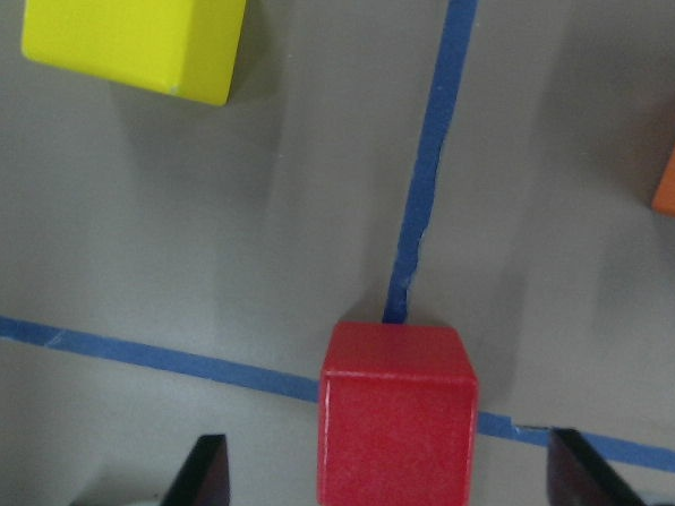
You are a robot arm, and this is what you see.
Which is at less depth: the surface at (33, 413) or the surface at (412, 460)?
The surface at (412, 460).
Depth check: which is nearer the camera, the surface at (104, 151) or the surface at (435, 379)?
The closer one is the surface at (435, 379).
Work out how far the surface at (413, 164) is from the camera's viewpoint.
I'd say 19.6 cm.
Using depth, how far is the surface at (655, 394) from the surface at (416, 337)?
Roughly 9.9 cm.
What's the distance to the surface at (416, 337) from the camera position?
19.4 cm or so.
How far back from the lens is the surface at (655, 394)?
Looks like 20.5 cm.
